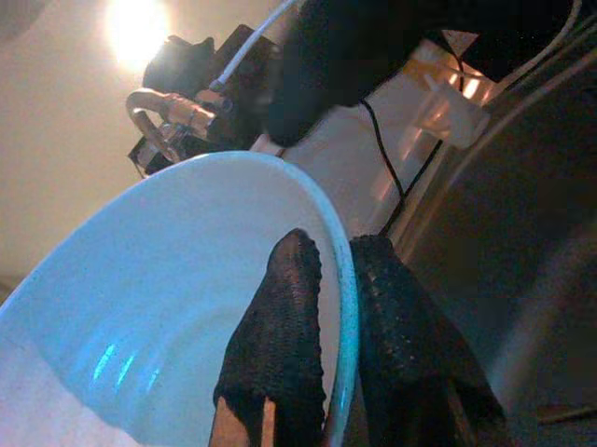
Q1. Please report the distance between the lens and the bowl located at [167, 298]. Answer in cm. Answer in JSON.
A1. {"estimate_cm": 17.3}

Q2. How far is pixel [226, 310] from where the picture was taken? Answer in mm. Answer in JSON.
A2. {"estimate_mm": 162}

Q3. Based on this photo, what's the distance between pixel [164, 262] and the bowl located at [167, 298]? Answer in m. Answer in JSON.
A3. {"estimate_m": 0.017}

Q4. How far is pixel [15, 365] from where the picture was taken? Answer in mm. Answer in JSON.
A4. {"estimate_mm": 151}

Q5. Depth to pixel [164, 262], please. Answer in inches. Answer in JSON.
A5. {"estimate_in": 6.8}

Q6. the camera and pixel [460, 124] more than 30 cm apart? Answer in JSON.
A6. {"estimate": true}

